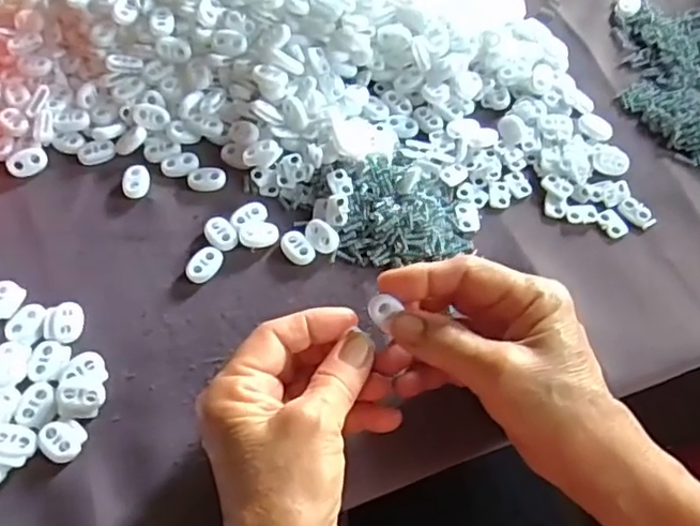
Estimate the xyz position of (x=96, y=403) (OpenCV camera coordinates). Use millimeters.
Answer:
(-126, 70, 326)

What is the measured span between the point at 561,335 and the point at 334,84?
0.22 m

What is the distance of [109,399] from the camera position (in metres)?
0.33

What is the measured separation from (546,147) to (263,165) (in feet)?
0.58

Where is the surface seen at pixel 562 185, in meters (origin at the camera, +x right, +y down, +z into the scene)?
(0.129, -0.047, 0.390)

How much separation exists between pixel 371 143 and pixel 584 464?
0.23 metres

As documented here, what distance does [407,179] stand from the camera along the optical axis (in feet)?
1.25

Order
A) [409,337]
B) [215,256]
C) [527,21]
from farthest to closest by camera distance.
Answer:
[527,21]
[215,256]
[409,337]

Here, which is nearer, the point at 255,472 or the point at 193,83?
the point at 255,472

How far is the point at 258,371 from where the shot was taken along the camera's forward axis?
0.28m

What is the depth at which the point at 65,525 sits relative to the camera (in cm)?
29.8

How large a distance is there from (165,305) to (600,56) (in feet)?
1.12

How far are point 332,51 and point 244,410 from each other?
0.25 metres

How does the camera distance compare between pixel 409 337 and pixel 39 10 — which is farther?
pixel 39 10

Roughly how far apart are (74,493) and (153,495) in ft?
0.12

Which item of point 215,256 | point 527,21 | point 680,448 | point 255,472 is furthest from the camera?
point 680,448

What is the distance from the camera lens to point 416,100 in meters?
0.42

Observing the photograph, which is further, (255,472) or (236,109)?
(236,109)

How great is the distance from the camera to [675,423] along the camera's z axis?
0.86 meters

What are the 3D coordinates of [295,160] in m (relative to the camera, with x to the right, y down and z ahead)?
(-0.033, -0.062, 0.391)

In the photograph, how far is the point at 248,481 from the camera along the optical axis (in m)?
0.24

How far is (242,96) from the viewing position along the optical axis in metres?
0.41

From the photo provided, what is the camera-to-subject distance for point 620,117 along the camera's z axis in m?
0.42
